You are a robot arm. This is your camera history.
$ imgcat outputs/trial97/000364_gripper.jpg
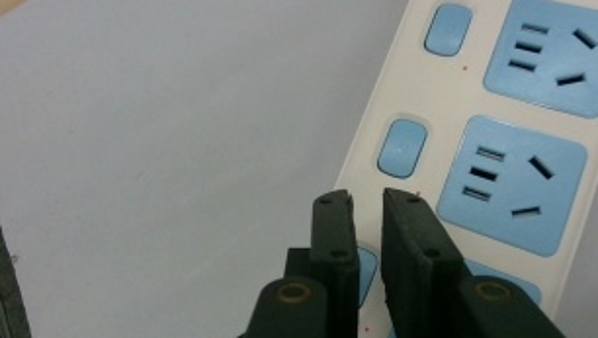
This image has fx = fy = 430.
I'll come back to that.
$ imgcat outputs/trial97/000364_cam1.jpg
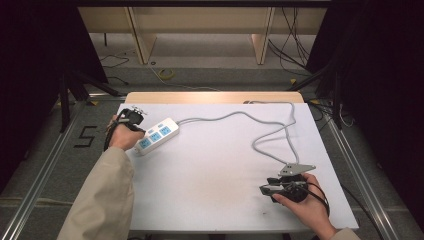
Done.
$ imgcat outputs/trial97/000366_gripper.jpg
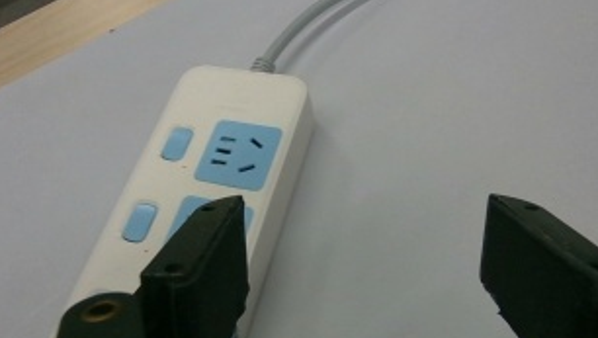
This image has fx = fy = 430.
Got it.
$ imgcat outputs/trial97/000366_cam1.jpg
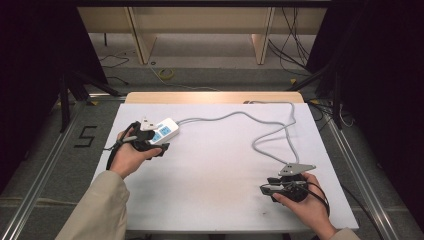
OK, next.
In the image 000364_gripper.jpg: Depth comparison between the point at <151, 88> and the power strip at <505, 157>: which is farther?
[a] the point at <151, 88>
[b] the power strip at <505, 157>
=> a
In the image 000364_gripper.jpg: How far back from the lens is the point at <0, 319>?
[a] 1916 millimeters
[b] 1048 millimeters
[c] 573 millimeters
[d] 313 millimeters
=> b
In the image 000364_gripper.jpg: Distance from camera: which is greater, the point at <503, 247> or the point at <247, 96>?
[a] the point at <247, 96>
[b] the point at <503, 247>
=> a
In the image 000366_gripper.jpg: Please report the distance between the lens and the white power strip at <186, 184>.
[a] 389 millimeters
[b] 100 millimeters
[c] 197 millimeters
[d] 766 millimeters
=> c
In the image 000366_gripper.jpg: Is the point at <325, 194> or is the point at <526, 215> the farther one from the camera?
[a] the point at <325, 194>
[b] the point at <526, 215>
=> a
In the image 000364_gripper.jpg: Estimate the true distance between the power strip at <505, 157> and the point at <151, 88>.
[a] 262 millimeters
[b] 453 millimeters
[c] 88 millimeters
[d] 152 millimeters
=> d
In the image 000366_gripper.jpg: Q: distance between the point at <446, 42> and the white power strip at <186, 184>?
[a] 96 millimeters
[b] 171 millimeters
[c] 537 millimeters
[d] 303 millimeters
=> b
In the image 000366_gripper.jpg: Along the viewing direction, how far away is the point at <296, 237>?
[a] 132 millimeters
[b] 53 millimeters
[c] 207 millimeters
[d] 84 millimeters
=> c
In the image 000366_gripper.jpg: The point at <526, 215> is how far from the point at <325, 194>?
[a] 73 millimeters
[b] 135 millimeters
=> b
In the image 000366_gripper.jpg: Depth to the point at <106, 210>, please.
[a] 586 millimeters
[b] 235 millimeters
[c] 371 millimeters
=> b
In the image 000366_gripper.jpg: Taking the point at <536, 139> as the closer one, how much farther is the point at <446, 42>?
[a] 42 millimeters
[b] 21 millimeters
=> a
